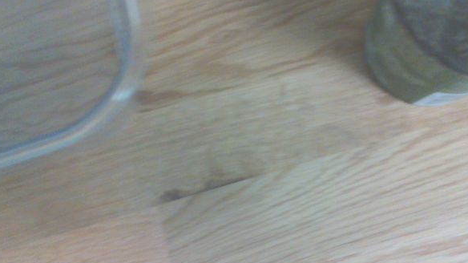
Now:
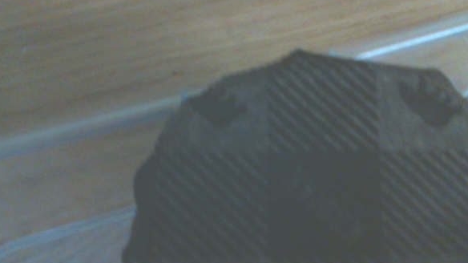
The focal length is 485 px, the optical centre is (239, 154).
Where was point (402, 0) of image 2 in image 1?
out of view
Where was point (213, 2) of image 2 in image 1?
out of view
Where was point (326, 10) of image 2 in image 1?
out of view
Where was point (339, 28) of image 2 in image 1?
out of view
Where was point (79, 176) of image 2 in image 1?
out of view
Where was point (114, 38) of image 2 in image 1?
out of view
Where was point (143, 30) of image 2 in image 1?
out of view
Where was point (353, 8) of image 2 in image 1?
out of view
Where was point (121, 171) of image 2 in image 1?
out of view
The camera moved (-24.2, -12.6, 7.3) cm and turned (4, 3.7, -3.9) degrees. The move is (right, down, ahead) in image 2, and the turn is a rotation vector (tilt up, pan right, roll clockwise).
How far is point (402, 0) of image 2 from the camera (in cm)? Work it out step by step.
Same point in image 1: out of view, so can't triangulate
Depth by eye ≈ 22.7 cm
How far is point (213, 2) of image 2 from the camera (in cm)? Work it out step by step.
Same point in image 1: out of view, so can't triangulate
Depth by eye ≈ 21.9 cm
